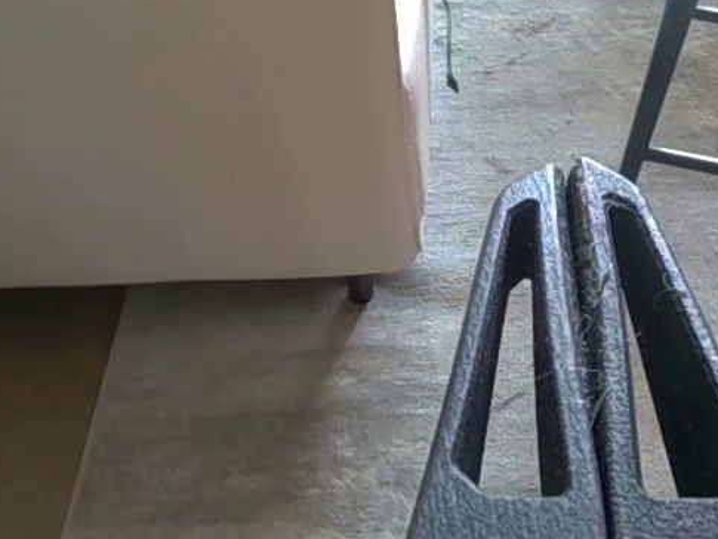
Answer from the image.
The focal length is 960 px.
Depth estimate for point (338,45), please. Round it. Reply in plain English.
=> Looks like 0.9 m.
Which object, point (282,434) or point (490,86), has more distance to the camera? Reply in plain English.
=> Point (490,86), by depth.
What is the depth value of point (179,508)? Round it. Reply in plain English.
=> It's about 1.2 m away.
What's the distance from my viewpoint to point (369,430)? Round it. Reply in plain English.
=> Approximately 1.2 m.
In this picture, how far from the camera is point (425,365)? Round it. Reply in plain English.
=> About 1.3 m.
